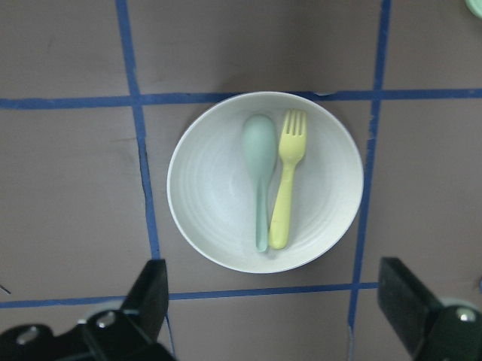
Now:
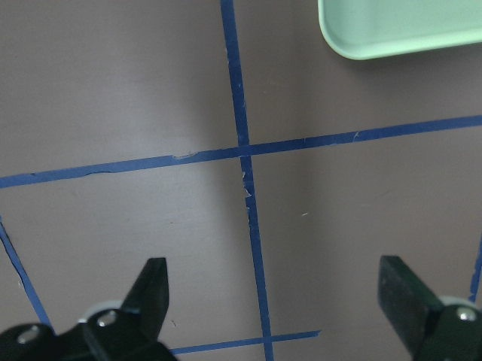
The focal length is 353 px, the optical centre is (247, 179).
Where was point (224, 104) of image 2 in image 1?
[370, 49]
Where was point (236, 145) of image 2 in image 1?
[371, 89]
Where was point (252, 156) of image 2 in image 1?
[382, 101]
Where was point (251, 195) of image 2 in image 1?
[374, 138]
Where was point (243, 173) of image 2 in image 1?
[371, 116]
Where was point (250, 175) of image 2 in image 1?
[376, 119]
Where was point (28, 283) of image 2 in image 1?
[151, 206]
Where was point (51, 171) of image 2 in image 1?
[205, 94]
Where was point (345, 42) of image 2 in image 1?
[480, 6]
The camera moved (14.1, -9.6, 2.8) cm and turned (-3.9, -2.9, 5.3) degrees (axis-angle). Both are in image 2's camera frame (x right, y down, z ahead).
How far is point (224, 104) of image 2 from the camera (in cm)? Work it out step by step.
Match in image 1: (370, 49)
Lens distortion: small
Without the rotation = (370, 49) rotated by (3.9, 2.9, -5.3) degrees = (380, 6)
Shift in x = 380 - 224 = 156 px
Pixels from centre = 380 - 247 = 133 px
Depth = (focal length × move right - pixels from centre × move ahead) / shift = (353 × 14.1 - 133 × 2.8) / 156 = (4977.3 - 372.4) / 156 = 4604.9 / 156 = 29.5 cm
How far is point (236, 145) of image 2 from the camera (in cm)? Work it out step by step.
Match in image 1: (371, 89)
Lens distortion: small
Without the rotation = (371, 89) rotated by (3.9, 2.9, -5.3) degrees = (384, 48)
Shift in x = 384 - 236 = 148 px
Pixels from centre = 384 - 247 = 137 px
Depth = (focal length × move right - pixels from centre × move ahead) / shift = (353 × 14.1 - 137 × 2.8) / 148 = (4977.3 - 383.6) / 148 = 4593.7 / 148 = 31.0 cm
